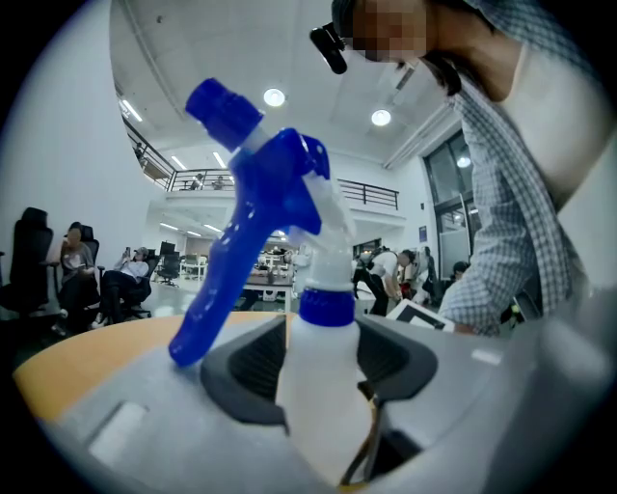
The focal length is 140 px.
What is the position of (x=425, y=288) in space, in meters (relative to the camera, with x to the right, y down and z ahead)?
(2.466, 0.913, 2.552)

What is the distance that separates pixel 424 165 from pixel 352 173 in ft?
6.66

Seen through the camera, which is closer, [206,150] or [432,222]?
[432,222]

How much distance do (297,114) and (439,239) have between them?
5.03m

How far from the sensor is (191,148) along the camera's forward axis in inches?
144.91

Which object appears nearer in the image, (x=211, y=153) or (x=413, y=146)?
(x=413, y=146)

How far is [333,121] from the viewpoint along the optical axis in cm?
349.8

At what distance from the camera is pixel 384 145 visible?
12.790ft

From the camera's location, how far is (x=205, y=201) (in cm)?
297.2

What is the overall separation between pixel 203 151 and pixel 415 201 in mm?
6953

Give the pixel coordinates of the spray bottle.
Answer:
(323, 410)

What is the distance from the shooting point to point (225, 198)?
9.980ft

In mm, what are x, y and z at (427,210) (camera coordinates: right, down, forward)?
(2807, -820, 2867)

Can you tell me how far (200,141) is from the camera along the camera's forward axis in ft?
10.69

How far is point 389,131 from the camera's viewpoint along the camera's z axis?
3402mm

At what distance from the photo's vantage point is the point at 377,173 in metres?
3.99

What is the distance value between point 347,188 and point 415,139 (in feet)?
7.42

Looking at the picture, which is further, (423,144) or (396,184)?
(396,184)
